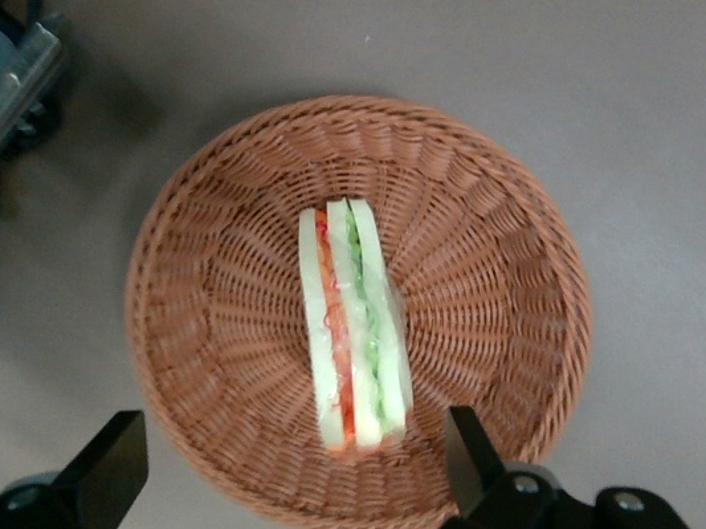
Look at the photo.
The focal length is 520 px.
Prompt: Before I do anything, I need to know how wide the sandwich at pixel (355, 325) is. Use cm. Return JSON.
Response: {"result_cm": 5.2}

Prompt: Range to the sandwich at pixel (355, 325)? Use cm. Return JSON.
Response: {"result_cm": 27.9}

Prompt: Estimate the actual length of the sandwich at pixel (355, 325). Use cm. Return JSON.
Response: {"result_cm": 14.9}

